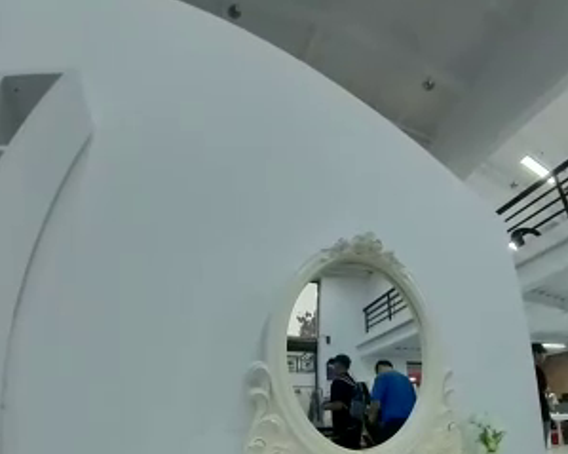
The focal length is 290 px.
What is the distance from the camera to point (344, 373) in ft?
2.453

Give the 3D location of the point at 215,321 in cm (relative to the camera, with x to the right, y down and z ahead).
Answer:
(-18.9, 23.9, 76.0)

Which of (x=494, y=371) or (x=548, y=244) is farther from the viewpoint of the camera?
(x=548, y=244)

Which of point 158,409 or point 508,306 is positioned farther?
point 508,306

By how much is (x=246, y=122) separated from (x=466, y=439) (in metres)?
1.389

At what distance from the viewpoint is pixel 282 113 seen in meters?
1.264

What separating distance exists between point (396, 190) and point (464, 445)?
1.023 meters

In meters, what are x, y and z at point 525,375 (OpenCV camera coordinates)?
(0.990, 0.588, 0.789)

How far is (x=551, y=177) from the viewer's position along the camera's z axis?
2760mm

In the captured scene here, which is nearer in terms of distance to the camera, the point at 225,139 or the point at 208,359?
the point at 208,359

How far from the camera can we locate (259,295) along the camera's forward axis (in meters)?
0.817

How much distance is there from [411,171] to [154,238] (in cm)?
106.5

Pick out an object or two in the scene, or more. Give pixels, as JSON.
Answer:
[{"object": "oval mirror", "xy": [358, 369]}]

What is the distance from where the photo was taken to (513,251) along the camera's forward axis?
2.848 metres

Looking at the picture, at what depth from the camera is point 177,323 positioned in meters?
0.745

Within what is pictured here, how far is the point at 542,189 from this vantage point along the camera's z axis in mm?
3133

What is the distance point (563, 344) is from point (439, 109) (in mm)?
6068

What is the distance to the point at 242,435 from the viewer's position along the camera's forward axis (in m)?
0.609
